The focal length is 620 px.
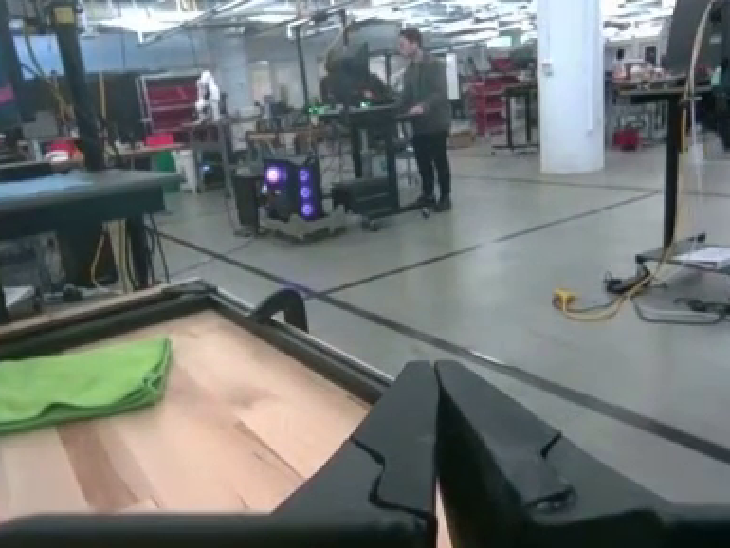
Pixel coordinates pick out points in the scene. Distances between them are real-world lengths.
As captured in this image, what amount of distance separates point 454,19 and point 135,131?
10.163ft

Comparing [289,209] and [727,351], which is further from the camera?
[289,209]

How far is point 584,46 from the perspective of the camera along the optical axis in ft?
16.54

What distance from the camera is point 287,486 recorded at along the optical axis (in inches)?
16.87

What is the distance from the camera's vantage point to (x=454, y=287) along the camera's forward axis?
11.427 feet

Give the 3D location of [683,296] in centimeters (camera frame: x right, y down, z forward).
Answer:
(155.1, 11.1, 296.9)

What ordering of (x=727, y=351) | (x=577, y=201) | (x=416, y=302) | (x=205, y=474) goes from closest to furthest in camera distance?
(x=205, y=474) < (x=727, y=351) < (x=416, y=302) < (x=577, y=201)

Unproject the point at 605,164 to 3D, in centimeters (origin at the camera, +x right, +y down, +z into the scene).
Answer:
(235.0, -107.2, 597.3)

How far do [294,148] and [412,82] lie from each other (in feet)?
3.69

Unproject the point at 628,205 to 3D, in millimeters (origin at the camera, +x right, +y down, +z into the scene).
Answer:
(2048, -530, 4752)

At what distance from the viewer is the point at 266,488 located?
1.406 feet

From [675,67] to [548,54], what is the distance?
8.450 ft

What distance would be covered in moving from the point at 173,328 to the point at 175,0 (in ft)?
17.35

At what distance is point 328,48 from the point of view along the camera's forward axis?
205.11 inches

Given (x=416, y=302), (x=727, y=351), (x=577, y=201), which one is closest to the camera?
(x=727, y=351)

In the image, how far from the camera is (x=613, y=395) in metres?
2.20

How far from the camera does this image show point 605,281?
3.22 meters

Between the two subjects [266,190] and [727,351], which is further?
[266,190]

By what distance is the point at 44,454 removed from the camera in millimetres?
507

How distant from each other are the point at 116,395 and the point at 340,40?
5198 mm

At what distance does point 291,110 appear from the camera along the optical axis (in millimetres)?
5263

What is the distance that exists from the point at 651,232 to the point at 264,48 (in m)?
3.69

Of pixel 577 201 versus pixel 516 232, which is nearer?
pixel 516 232
